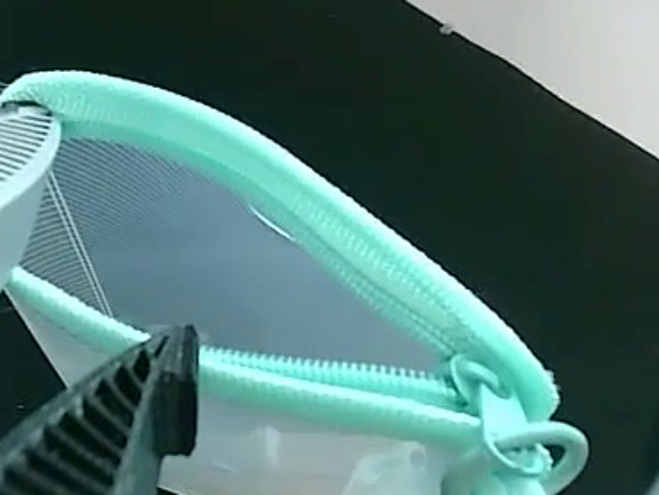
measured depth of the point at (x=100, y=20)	17.9 in.
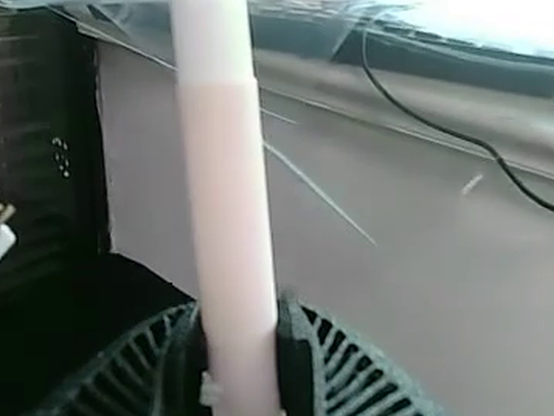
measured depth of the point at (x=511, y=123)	13.5 in.
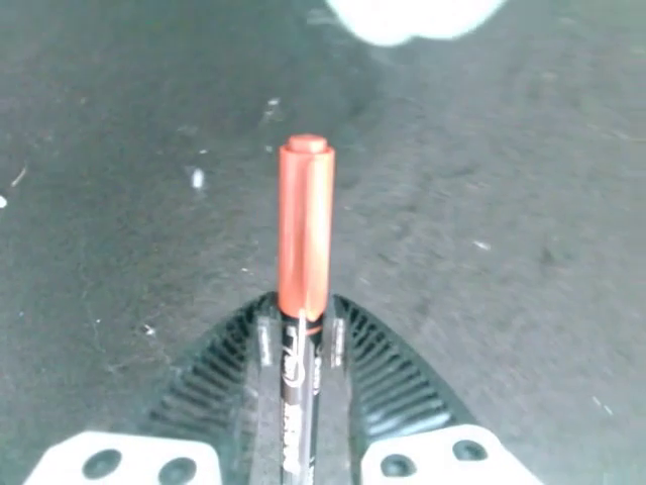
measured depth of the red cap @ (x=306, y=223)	4.7 in.
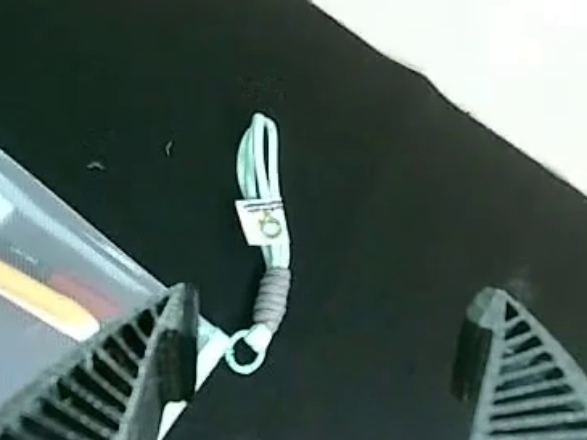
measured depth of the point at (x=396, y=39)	21.0 in.
